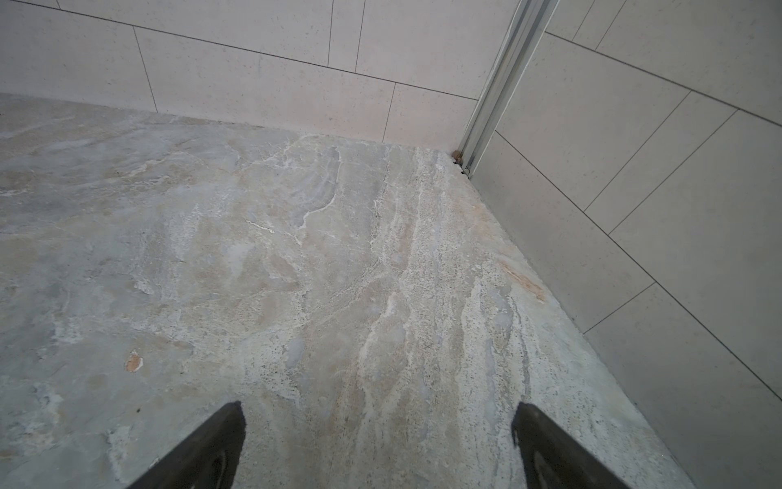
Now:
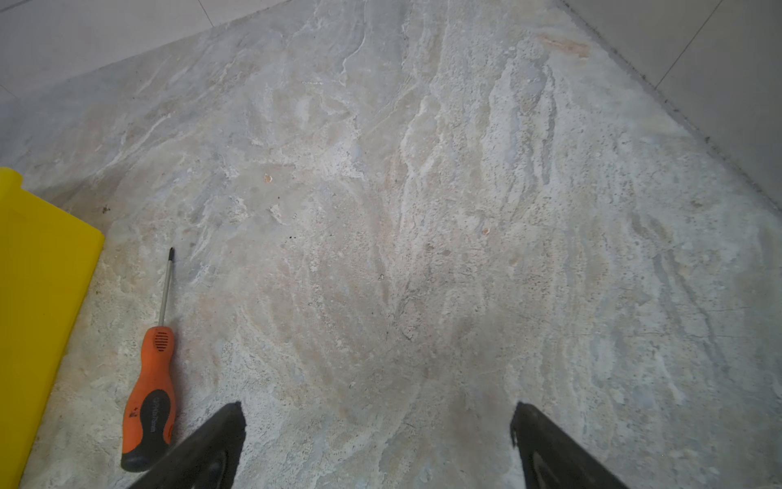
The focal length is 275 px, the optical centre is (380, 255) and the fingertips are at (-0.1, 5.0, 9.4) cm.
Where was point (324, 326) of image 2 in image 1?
out of view
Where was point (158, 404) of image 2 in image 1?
out of view
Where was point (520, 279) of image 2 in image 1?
out of view
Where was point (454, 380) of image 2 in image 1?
out of view
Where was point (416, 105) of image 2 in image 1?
[382, 301]
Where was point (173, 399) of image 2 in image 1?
out of view
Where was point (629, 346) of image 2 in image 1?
out of view
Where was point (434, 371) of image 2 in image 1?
out of view
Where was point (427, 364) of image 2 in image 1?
out of view
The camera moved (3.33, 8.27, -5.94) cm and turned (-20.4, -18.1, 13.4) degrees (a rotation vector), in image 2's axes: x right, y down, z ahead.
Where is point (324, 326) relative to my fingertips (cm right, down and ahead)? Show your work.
Match in image 1: out of view, so can't triangulate
Depth ≈ 18.9 cm
Right of the camera ≈ -3.8 cm
Down from the camera ≈ 4.5 cm
From the fingertips = (right, down, depth) - fingertips = (-3.8, 4.5, 18.9) - (-0.1, 5.0, 9.4) = (-3.7, -0.5, 9.5) cm
Between the fingers? no
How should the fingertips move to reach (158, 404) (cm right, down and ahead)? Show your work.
Match in image 1: out of view, so can't triangulate
Depth ≈ 17.1 cm
Right of the camera ≈ -13.9 cm
Down from the camera ≈ 8.6 cm
From the fingertips = (right, down, depth) - fingertips = (-13.9, 8.6, 17.1) - (-0.1, 5.0, 9.4) = (-13.8, 3.6, 7.7) cm
Between the fingers? no
